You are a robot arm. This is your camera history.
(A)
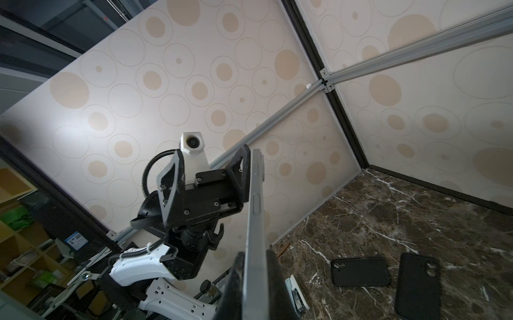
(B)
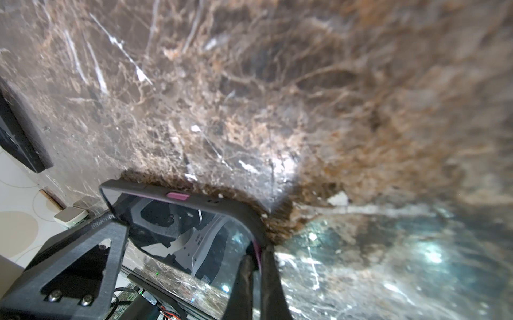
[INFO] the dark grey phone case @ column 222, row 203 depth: 9.3 cm
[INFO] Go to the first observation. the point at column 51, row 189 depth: 59.3 cm
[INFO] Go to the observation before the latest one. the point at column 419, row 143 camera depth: 56.3 cm
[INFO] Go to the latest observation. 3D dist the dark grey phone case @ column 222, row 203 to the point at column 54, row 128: 18.8 cm
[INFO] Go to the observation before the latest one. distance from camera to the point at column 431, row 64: 41.4 cm
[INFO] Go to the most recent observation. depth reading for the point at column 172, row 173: 10.7 cm
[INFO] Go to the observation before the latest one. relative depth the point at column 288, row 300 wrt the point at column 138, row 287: -36.5 cm
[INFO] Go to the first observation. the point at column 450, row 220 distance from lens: 48.0 cm
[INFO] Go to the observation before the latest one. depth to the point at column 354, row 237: 60.0 cm
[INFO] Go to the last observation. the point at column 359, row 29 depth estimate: 3.9 cm
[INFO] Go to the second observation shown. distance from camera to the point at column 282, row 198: 7.6 cm
